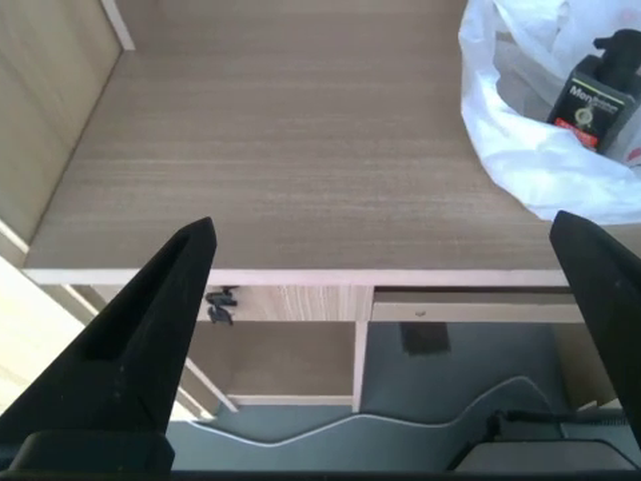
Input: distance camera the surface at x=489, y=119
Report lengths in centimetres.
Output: Approximately 38.7 cm.
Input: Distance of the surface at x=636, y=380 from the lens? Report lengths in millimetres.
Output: 88 mm, roughly.
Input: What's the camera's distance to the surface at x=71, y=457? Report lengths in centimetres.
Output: It's about 6.5 cm away.
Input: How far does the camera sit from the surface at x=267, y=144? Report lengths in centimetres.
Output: Roughly 47.4 cm.
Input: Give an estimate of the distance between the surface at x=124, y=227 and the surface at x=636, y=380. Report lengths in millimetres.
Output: My estimate is 415 mm.
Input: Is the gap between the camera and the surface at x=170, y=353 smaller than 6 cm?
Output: no
